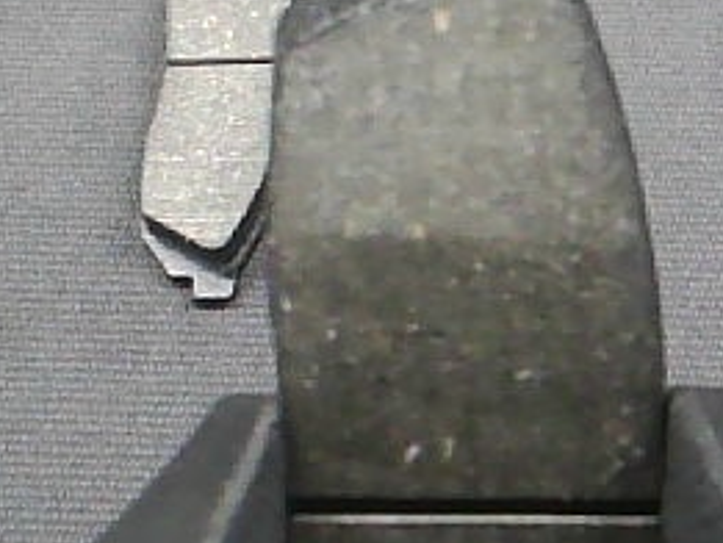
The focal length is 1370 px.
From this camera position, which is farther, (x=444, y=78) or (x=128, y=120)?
(x=128, y=120)

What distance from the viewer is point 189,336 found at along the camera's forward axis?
323mm

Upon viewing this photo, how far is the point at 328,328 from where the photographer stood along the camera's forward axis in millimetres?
116

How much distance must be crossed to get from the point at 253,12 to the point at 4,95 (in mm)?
68

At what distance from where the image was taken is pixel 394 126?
115 mm

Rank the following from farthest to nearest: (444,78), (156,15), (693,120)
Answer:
(156,15), (693,120), (444,78)

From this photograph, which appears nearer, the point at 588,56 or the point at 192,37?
the point at 588,56

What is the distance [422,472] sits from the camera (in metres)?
0.117

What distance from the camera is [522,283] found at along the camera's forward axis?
11.5 cm

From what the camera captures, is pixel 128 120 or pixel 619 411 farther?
pixel 128 120

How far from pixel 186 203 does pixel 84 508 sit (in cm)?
7.1

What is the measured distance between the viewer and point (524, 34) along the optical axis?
115mm

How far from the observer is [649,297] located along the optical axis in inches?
4.56

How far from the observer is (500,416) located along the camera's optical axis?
11.6 cm

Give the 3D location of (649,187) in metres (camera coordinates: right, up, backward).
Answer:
(0.071, 0.021, -0.332)

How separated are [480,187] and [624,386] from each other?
21mm

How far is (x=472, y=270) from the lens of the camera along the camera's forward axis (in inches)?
4.53

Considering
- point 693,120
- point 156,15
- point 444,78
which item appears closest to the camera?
point 444,78

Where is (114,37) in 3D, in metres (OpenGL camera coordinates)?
(-0.065, 0.062, -0.365)

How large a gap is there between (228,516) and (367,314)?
23 millimetres

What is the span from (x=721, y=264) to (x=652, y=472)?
214 mm

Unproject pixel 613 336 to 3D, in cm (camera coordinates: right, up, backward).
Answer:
(2.1, -0.5, -11.5)
